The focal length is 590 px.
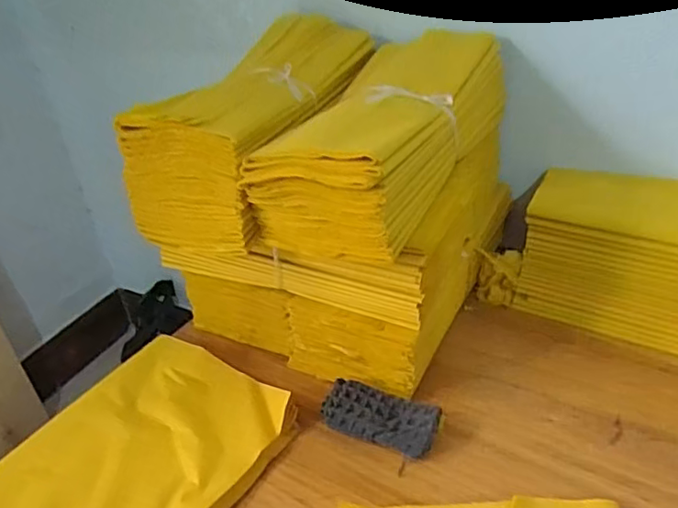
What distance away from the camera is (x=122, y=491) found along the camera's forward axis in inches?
20.27

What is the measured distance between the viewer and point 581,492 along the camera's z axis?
0.494 meters

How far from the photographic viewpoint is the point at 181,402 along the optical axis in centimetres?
59.8

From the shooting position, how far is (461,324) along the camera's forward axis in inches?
26.54

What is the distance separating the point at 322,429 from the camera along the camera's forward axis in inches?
22.46

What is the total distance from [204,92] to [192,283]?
217 mm

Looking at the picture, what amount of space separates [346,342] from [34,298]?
0.844 metres

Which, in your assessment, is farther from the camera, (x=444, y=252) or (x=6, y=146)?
(x=6, y=146)

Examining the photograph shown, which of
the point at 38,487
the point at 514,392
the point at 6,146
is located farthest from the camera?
the point at 6,146

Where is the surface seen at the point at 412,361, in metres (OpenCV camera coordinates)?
(0.069, 0.102, 0.561)

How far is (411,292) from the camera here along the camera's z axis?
1.752 feet

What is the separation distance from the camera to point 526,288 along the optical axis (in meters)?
0.678

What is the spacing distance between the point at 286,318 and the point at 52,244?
0.798 metres

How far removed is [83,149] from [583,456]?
1.095m

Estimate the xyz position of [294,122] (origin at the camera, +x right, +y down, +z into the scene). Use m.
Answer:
(-0.041, -0.122, 0.543)

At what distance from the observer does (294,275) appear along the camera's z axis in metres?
0.601

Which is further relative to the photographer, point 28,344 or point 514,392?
point 28,344

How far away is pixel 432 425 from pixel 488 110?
1.108 feet

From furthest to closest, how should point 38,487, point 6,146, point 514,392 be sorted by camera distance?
1. point 6,146
2. point 514,392
3. point 38,487

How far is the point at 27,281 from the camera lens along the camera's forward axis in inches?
46.08

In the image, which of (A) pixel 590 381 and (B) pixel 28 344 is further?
(B) pixel 28 344

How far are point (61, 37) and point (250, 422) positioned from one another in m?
0.942

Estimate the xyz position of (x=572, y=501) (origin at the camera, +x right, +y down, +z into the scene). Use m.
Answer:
(0.185, 0.196, 0.475)
